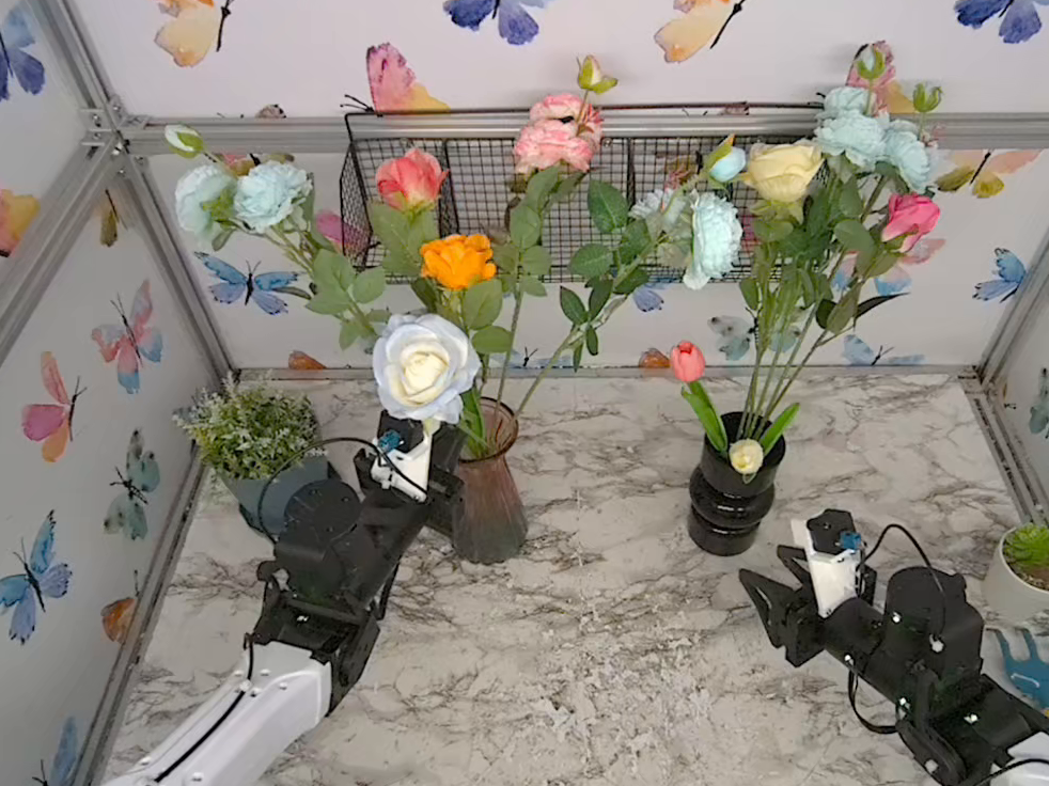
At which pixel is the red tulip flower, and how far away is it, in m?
(689, 362), 0.823 m
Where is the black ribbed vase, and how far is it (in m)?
(735, 474), 0.788 m
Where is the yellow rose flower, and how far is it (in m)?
(780, 172), 0.785 m
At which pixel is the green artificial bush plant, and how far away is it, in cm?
(250, 433), 93.4 cm
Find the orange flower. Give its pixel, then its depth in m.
(458, 261), 0.814 m
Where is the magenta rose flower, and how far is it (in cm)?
(911, 216), 78.2 cm
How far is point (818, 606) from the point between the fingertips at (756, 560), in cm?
10.7
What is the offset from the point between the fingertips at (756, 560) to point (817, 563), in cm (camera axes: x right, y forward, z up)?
2.8, -10.9, 1.2
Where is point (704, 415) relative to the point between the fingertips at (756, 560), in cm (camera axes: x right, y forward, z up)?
-3.8, 8.9, 14.8
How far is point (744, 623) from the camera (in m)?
0.970
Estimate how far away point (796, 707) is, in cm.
90.4
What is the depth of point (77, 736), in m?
0.919
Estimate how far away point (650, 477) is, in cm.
111.2
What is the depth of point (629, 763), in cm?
86.3
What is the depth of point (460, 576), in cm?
101.2
